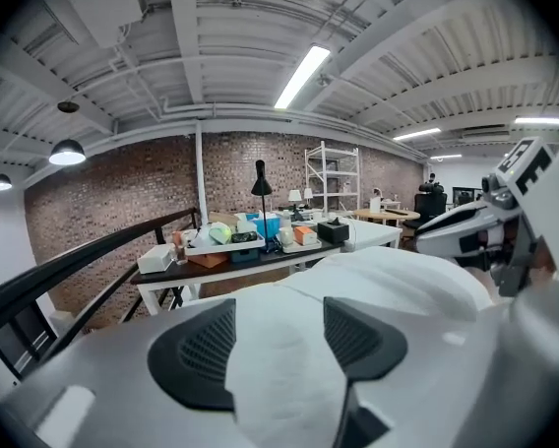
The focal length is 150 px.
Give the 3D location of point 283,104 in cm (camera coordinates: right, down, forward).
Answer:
(7.1, -169.3, 179.7)

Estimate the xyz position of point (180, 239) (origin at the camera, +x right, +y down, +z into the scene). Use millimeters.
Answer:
(-627, 99, 837)

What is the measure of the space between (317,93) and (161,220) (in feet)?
8.964

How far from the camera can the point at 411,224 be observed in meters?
2.380

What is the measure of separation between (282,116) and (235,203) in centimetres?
186.6

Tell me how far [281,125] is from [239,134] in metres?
0.893

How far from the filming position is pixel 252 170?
2758 mm

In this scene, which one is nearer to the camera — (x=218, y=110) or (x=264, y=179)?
(x=264, y=179)

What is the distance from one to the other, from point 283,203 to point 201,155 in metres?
1.819

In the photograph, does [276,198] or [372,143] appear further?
[372,143]

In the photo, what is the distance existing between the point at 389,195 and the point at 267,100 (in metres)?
4.453

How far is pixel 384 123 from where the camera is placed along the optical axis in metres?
3.140

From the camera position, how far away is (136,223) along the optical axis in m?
2.144

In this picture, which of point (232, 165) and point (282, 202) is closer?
point (232, 165)

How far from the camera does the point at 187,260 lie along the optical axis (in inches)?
28.98

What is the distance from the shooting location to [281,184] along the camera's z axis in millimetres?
2995

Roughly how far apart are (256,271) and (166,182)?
8.716ft

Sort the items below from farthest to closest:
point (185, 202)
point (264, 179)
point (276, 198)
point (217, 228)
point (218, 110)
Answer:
point (276, 198), point (185, 202), point (218, 110), point (264, 179), point (217, 228)

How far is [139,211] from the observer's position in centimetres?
214.3

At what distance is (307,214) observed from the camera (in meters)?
2.357

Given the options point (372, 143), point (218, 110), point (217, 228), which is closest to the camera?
point (217, 228)

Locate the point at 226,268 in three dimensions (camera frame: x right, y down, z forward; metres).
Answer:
(-0.251, 0.212, 0.671)

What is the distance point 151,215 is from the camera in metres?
2.238
